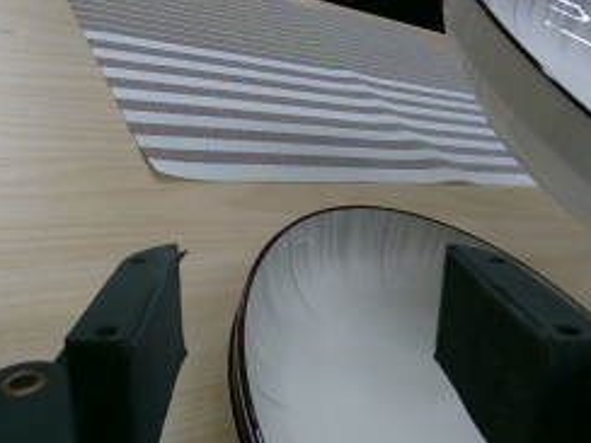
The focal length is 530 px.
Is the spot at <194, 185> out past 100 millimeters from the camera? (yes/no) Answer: yes
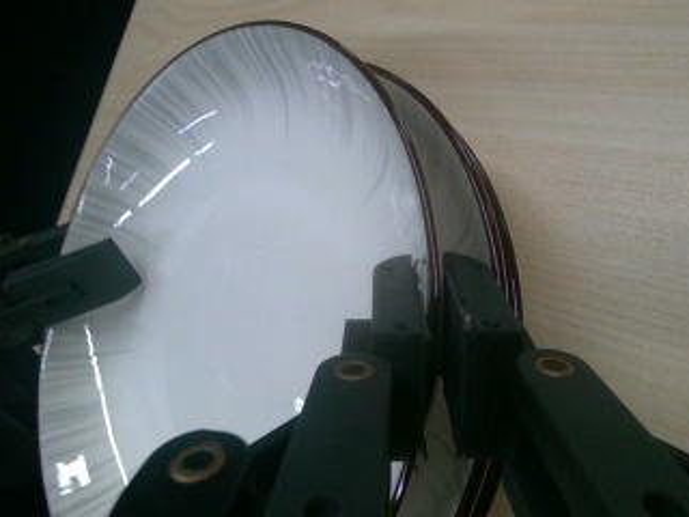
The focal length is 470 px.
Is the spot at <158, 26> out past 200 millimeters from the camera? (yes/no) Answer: yes
